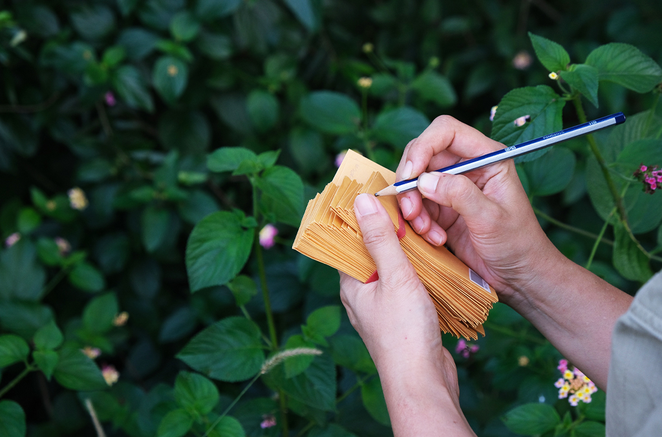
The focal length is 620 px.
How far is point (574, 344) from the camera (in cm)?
43.0
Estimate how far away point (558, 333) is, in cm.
43.8
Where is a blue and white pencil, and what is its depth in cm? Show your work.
Position in the image: (512, 150)
Endpoints: (375, 194), (623, 116)
Span in the image = sqrt((623 - 375)^2 + (194 - 116)^2) = 260 px
Physical span: about 16.7 cm
Depth = focal length * physical span / span in the image = 620 * 16.7 / 260 = 39.8 cm
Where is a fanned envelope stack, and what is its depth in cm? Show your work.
Position in the image: (356, 262)
Endpoints: (319, 194), (485, 317)
Span in the image = sqrt((485 - 319)^2 + (317 - 194)^2) = 207 px
Physical span: about 13.8 cm
Depth = focal length * physical span / span in the image = 620 * 13.8 / 207 = 41.3 cm
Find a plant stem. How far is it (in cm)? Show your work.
Position in the image: (263, 275)
Endpoints: (251, 181), (273, 350)
Span in the image = sqrt((273 - 251)^2 + (350 - 181)^2) = 170 px
Physical span: about 13.1 cm
Depth = focal length * physical span / span in the image = 620 * 13.1 / 170 = 47.8 cm
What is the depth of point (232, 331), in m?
0.47
